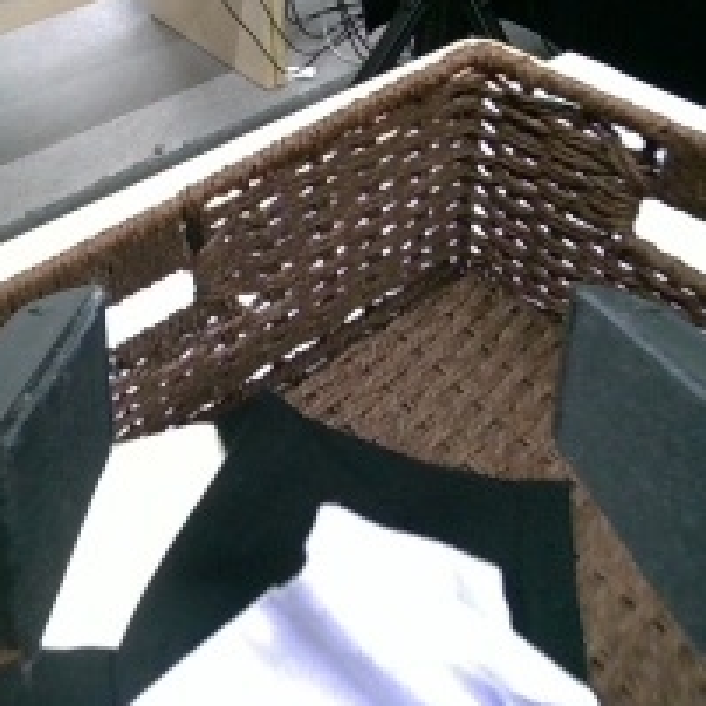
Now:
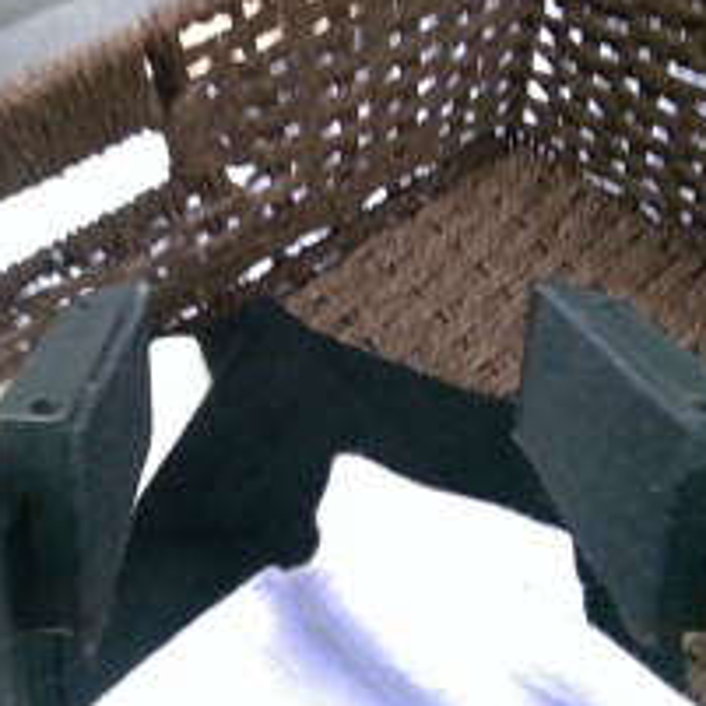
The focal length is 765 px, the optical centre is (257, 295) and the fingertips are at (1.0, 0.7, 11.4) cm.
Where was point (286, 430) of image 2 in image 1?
[282, 488]
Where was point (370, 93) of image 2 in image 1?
[344, 237]
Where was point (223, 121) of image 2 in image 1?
[234, 261]
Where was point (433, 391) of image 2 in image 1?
[399, 463]
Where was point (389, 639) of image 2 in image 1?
[365, 641]
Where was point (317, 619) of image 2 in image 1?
[310, 626]
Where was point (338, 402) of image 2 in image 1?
[323, 468]
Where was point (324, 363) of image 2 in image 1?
[313, 440]
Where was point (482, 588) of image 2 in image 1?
[429, 601]
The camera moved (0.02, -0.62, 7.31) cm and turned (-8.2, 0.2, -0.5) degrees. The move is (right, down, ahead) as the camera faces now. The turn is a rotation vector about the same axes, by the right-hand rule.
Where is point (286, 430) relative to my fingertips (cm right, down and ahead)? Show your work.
In image 1: (282, 488)
Lens distortion: small
Corrected for the turn = (282, 488) rotated by (8.2, -0.2, 0.5) degrees = (278, 375)
Shift in y = 375 - 430 = -55 px
Pixels from centre = 375 - 295 = 80 px
Depth = (focal length × move down - pixels from centre × move ahead) / shift = (765 × (-0.62) - 80 × 7.31) / (-55) = (-474.3 - 584.8) / (-55) = -1059.1 / (-55) = 19.3 cm
Right of the camera = (x - centre x) × depth / focal length = (286 - 257) × 19.3 / 765 = 0.7 cm
Down from the camera = (y - centre y) × depth / focal length = (430 - 295) × 19.3 / 765 = 3.4 cm
Offset = (right, down, depth) - fingertips = (0.7, 3.4, 19.3) - (1.0, 0.7, 11.4) = (-0.3, 2.7, 7.9) cm
Is that point where the fingertips would close? no
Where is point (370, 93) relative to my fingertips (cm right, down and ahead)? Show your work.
In image 1: (344, 237)
Lens distortion: small
Corrected for the turn = (344, 237) rotated by (8.2, -0.2, 0.5) degrees = (344, 126)
Shift in y = 126 - 93 = 33 px
Pixels from centre = 126 - 295 = -169 px
Depth = (focal length × move down - pixels from centre × move ahead) / shift = (765 × (-0.62) - (-169) × 7.31) / 33 = (-474.3 - (-1235.39)) / 33 = 761.09 / 33 = 23.1 cm
Right of the camera = (x - centre x) × depth / focal length = (370 - 257) × 23.1 / 765 = 3.4 cm
Down from the camera = (y - centre y) × depth / focal length = (93 - 295) × 23.1 / 765 = -6.1 cm
Offset = (right, down, depth) - fingertips = (3.4, -6.1, 23.1) - (1.0, 0.7, 11.4) = (2.4, -6.8, 11.7) cm
Is that point where the fingertips would close? no
